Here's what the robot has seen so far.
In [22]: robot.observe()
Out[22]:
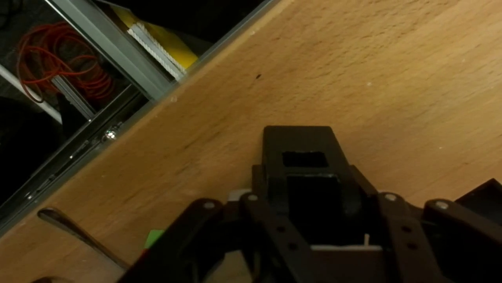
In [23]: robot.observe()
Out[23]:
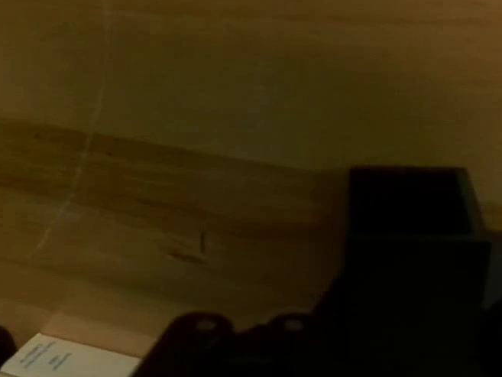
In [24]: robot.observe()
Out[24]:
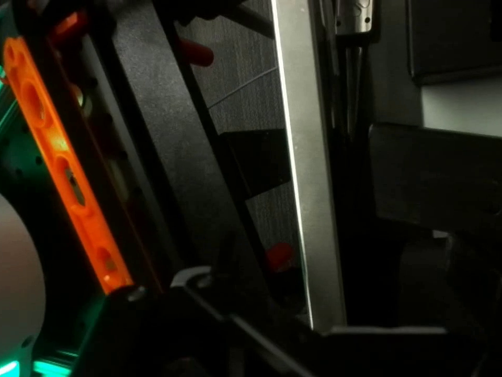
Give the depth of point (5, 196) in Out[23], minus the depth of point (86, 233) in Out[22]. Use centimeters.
-4.4 centimeters
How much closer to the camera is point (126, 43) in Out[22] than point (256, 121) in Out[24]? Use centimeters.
85.7 centimeters
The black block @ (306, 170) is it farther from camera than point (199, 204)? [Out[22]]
yes
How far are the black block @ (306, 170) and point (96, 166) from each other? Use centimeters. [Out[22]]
16.0 centimeters
